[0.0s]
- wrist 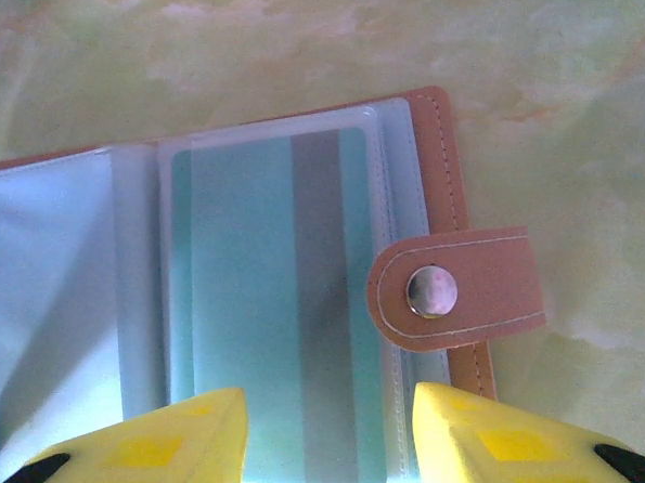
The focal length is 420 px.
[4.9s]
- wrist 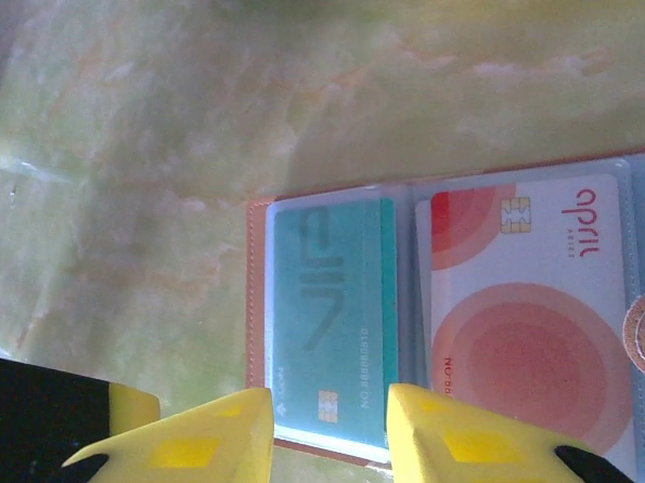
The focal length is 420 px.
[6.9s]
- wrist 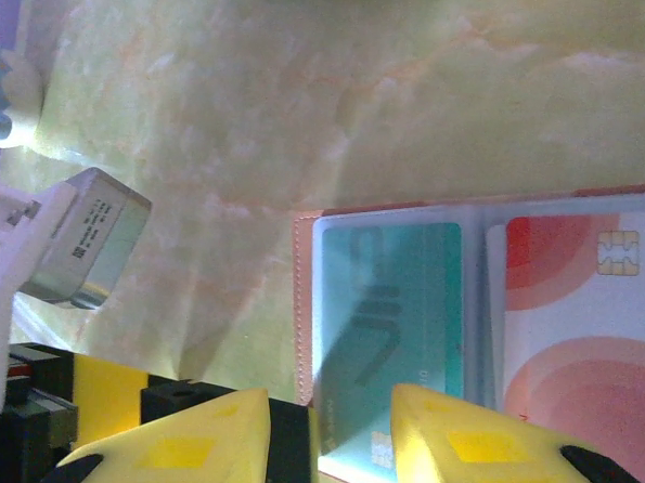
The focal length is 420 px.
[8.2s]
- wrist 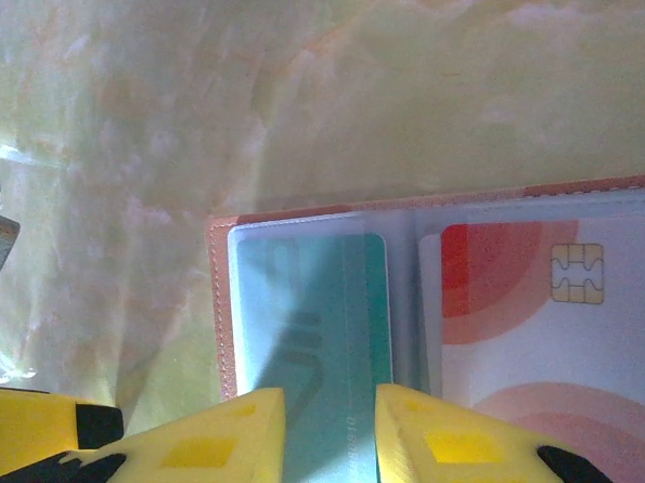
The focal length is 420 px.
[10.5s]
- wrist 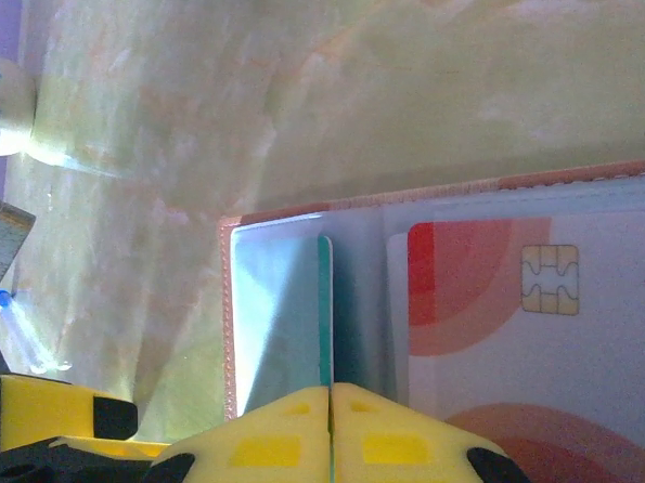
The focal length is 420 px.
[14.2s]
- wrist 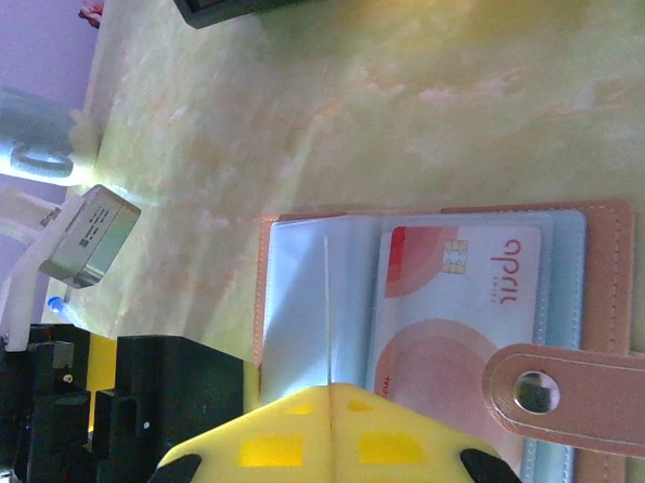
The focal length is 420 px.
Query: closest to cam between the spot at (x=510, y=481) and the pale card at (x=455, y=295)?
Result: The spot at (x=510, y=481).
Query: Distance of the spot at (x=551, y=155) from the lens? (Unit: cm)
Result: Around 13.2 cm.
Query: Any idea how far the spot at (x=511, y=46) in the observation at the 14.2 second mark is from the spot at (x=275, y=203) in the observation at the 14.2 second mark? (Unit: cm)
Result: Around 13.2 cm.
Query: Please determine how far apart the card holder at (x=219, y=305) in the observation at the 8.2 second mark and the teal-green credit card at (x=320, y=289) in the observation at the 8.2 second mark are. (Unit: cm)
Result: Around 5.7 cm.
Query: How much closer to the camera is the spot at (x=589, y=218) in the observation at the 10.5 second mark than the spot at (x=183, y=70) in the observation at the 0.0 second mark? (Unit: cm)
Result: 5.8 cm.
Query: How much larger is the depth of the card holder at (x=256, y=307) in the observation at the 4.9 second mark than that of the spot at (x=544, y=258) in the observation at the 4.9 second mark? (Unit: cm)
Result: Around 6.3 cm.
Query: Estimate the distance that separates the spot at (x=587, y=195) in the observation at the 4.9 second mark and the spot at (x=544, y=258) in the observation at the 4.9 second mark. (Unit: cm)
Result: Around 2.2 cm.
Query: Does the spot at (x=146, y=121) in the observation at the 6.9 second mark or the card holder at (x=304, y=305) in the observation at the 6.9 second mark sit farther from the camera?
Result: The spot at (x=146, y=121) in the observation at the 6.9 second mark.
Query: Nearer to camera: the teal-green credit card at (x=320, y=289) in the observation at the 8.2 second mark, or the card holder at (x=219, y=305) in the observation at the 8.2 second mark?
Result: The teal-green credit card.
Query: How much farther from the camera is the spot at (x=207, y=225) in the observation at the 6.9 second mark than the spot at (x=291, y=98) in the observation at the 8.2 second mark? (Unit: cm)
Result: 8.8 cm.
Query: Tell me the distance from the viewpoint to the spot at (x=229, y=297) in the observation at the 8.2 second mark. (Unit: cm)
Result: Around 15.2 cm.
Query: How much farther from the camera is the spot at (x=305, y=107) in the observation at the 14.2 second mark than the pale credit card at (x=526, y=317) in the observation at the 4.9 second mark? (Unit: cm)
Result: 9.5 cm.
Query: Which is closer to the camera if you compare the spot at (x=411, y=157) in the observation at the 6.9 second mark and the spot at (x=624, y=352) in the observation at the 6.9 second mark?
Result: The spot at (x=624, y=352) in the observation at the 6.9 second mark.
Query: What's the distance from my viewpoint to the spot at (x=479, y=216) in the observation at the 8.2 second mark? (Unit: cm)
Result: Around 9.3 cm.
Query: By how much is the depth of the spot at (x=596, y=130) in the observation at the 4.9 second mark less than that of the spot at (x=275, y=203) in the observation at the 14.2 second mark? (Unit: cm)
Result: 9.7 cm.
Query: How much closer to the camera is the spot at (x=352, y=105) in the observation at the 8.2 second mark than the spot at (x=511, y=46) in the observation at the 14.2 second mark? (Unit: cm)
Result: 2.6 cm.
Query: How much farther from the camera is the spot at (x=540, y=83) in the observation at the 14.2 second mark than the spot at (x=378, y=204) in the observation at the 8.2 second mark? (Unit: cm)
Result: 2.3 cm.
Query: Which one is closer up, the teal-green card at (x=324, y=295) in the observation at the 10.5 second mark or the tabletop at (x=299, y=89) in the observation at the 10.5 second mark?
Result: The teal-green card.
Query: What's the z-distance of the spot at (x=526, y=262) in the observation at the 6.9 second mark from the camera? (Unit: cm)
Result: Around 11.9 cm.
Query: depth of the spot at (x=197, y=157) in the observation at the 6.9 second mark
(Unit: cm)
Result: Around 23.1 cm.
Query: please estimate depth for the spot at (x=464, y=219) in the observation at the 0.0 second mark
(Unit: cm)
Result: Around 10.7 cm.
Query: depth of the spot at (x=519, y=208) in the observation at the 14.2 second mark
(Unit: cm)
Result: Around 13.5 cm.
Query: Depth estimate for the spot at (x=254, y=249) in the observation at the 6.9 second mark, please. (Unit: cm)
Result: Around 20.0 cm.
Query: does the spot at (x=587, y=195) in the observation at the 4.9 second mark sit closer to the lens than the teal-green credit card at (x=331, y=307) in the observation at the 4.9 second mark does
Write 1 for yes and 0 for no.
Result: 1
